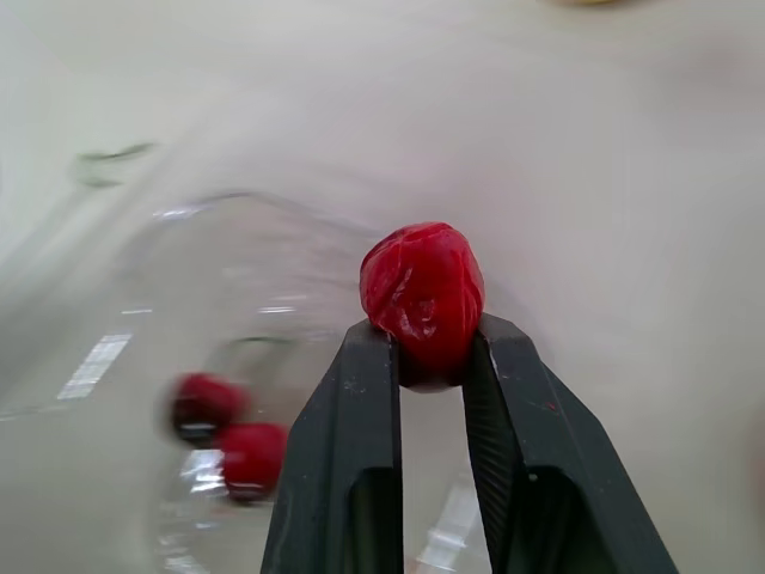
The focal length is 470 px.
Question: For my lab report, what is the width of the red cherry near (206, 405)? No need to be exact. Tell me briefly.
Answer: It's about 1 in across.

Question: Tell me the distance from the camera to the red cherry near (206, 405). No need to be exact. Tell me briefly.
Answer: It's about 8 in away.

